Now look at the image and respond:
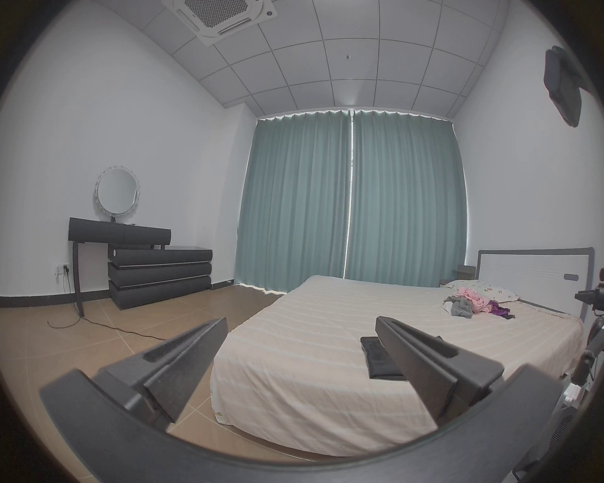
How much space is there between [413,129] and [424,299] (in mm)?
2365

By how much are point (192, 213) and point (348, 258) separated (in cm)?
219.5

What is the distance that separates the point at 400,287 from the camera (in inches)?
55.91

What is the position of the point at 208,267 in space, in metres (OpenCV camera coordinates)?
(-1.214, 0.341, 1.966)

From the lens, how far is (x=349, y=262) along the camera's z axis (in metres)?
2.02

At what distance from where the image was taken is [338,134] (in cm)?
211.1

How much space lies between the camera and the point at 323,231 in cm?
213.5

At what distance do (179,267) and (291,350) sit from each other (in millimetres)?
1751

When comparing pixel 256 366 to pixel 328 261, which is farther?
pixel 328 261

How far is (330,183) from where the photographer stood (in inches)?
83.79

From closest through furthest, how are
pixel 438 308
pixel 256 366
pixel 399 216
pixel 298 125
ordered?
1. pixel 256 366
2. pixel 438 308
3. pixel 399 216
4. pixel 298 125

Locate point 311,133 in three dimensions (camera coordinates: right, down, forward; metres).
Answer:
(0.157, -1.666, 2.228)

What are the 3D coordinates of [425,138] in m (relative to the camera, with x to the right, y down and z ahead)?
(1.818, -1.499, 1.763)

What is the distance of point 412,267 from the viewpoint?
181.5cm

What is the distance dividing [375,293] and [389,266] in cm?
88.9

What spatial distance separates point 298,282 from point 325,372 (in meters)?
1.85

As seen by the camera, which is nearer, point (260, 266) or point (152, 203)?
point (152, 203)

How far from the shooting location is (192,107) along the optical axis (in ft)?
5.22

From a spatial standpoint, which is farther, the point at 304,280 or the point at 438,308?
the point at 304,280

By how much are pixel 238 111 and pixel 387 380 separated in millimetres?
3241

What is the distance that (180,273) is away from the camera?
5.121 ft

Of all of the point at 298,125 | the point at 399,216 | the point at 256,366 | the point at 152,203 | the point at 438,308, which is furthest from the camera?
the point at 298,125

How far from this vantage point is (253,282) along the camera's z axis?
238.1 cm
